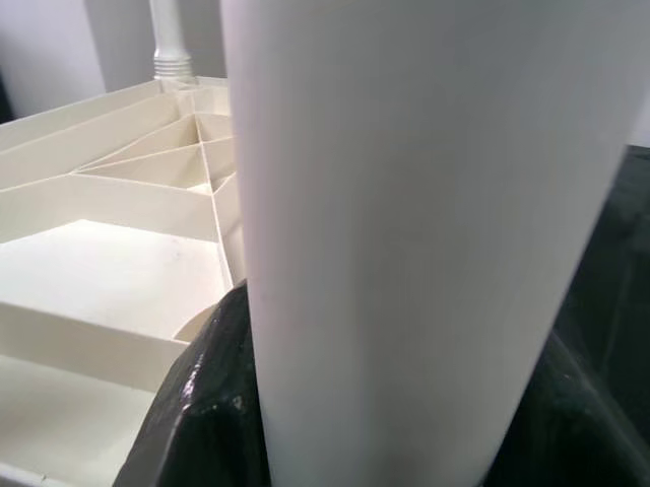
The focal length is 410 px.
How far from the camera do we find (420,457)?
0.179ft

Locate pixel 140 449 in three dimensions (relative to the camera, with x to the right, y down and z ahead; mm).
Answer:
(-25, 28, 55)

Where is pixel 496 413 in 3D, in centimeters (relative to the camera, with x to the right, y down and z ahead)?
(2.3, 2.4, 5.5)

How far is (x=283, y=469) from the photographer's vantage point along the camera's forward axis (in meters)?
0.060

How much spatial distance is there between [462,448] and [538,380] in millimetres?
14

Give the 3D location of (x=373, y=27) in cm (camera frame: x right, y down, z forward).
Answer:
(0.5, -2.1, 4.0)

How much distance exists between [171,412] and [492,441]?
0.045m

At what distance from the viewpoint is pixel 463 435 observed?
5.5cm

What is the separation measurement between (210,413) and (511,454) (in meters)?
0.042

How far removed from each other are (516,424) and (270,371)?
3.5cm

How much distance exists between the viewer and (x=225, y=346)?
0.061m

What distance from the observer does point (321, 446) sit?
56 mm

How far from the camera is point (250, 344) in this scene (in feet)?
0.205

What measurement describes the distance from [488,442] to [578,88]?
47 millimetres

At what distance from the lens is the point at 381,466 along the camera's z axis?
0.055 m

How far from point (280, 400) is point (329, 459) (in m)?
0.010

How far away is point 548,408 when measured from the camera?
5.5cm

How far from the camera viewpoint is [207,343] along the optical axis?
0.062m
